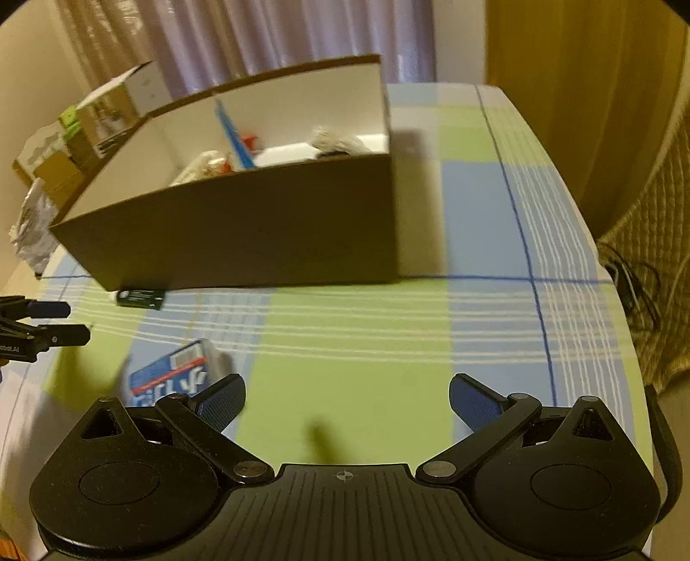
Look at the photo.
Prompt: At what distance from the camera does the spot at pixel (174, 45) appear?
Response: Approximately 1003 millimeters.

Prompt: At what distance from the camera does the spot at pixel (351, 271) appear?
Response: Approximately 251 millimeters.

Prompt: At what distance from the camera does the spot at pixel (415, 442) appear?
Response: Approximately 187 millimeters.

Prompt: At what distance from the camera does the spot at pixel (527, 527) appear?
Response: Approximately 37 millimeters.

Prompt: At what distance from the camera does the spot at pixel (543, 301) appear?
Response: Approximately 226 millimeters.

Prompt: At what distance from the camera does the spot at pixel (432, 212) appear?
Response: Approximately 298 millimeters.

